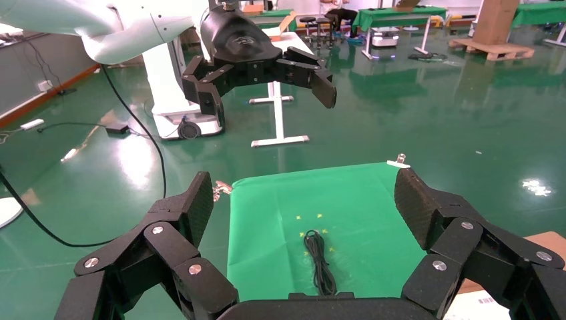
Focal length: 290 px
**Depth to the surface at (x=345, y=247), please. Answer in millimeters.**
723 mm

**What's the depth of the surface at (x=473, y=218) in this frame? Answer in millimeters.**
104 mm

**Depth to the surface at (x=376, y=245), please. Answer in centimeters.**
72 cm

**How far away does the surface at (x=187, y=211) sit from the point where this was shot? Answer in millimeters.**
112 mm

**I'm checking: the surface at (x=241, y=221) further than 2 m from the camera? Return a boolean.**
False

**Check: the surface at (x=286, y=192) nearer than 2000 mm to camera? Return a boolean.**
True

